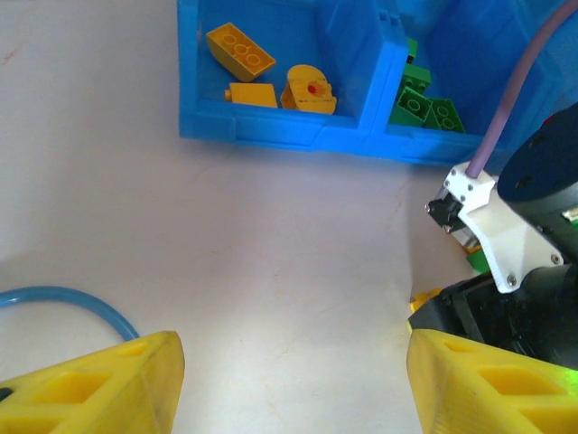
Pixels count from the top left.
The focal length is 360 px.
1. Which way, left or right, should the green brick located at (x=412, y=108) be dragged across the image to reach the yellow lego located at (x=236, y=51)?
Left.
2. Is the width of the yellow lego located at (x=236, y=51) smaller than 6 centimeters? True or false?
True.
